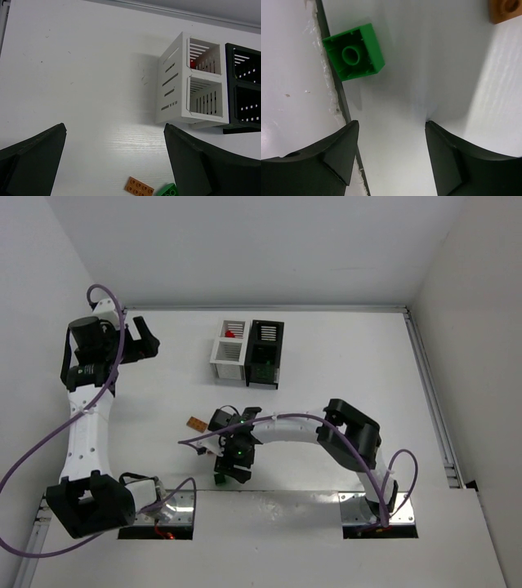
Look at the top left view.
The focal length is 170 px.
Question: If I wanted my jaws lined up with the orange-brown lego @ (140, 188), how far would I slide sideways? Reply in plain English.
Answer: My estimate is 1.9 inches right.

Question: Determine whether the white containers @ (172, 84) is positioned to the right of the gripper in the frame.
Answer: Yes

Question: fingertips to the orange-brown lego @ (140, 188), forward component along the gripper's pointing direction only? Reply in plain English.
Answer: Close to 1.0 inches.

